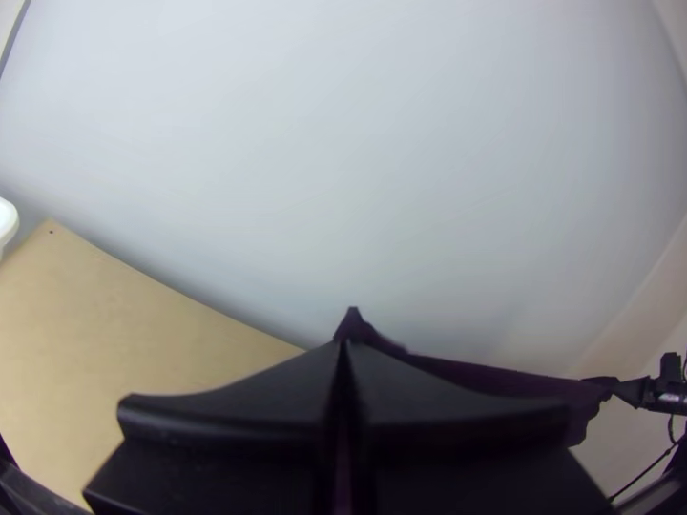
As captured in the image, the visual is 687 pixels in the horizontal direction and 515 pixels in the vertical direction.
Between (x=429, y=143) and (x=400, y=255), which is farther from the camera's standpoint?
(x=400, y=255)

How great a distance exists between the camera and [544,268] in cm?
70.2

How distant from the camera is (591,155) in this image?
0.564 meters

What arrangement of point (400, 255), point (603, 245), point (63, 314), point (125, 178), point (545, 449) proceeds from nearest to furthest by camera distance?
point (545, 449)
point (63, 314)
point (125, 178)
point (400, 255)
point (603, 245)

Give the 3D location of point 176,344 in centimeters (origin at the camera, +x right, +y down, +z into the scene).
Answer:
(-21.5, 11.1, 37.3)

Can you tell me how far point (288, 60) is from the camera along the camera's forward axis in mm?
423

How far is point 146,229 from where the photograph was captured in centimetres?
51.0

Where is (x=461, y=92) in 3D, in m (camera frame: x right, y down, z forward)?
(0.196, -0.276, 0.474)

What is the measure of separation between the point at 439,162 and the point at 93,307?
0.568 meters

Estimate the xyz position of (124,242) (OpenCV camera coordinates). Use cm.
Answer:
(-40.5, -2.9, 51.2)

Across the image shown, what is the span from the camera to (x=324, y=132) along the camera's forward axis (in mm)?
485

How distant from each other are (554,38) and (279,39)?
0.501 m

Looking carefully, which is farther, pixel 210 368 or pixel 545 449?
pixel 210 368

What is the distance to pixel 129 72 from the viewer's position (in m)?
0.383

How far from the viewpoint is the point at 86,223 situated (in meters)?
0.480

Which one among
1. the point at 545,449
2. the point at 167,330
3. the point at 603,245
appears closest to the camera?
the point at 545,449

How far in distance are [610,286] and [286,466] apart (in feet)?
3.815

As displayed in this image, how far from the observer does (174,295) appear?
439 mm

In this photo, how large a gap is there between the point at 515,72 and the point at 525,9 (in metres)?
0.134

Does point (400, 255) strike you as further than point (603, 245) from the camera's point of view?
No

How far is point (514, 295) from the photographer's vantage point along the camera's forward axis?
0.726m

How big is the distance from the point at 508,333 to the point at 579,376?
673 mm

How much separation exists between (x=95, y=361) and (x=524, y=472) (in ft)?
1.273
